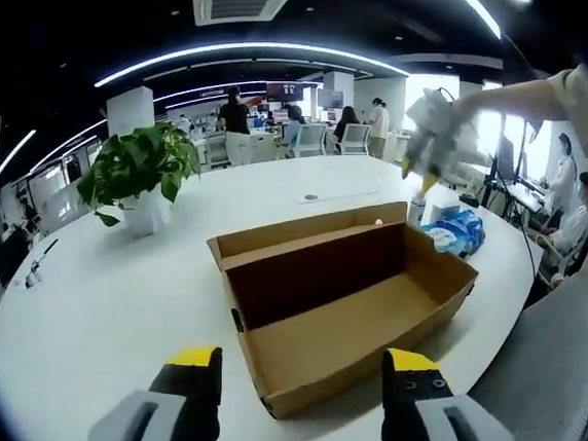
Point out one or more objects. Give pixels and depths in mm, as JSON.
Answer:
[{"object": "box", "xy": [344, 301], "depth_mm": 294}]

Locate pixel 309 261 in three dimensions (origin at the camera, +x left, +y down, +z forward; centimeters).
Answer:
(-2.1, 5.3, 27.7)

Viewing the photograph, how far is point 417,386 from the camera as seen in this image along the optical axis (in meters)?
0.058

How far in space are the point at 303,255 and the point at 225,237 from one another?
17.6 centimetres

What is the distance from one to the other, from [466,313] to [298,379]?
0.285m

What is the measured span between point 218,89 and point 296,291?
265.39 inches

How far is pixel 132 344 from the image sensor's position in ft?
0.710

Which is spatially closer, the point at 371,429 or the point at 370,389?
the point at 371,429

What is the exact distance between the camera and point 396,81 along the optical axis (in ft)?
13.505

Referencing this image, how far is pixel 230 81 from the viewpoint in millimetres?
5148

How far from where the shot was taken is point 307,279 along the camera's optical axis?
285mm

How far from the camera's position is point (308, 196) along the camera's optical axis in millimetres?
663

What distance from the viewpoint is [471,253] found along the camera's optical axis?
1.263ft

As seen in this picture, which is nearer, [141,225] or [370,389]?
[370,389]

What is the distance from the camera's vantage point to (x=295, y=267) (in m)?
0.271

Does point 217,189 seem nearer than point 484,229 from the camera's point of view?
No

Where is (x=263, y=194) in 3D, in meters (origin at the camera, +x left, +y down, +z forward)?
(0.097, -0.084, 0.693)

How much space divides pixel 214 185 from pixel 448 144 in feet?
2.597
